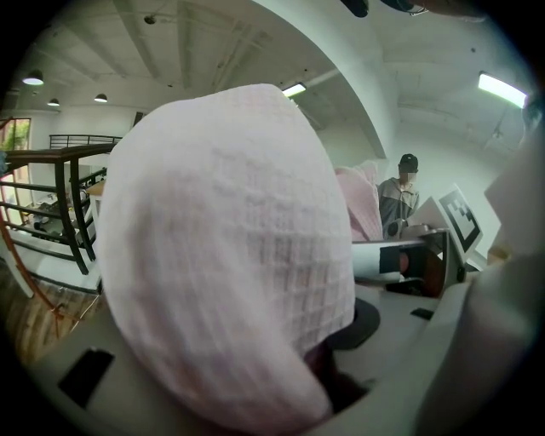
### what is distance of the spot at (x=366, y=119) to the camera
112 centimetres.

### Could you estimate how far the spot at (x=360, y=152) is from the camera?
238 centimetres.

### please estimate depth for the spot at (x=341, y=158)
275 centimetres.

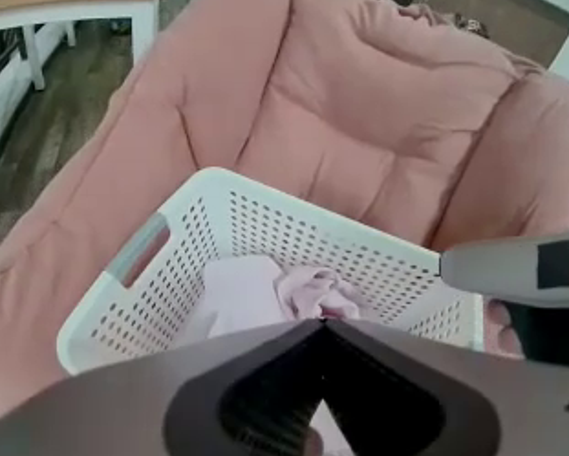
### what is distance of the spot at (x=383, y=4) to the camera
31 centimetres.

### Could you estimate how far the spot at (x=300, y=281) is from the camera?
35 centimetres.

### please estimate depth for the spot at (x=546, y=171)
27 centimetres.

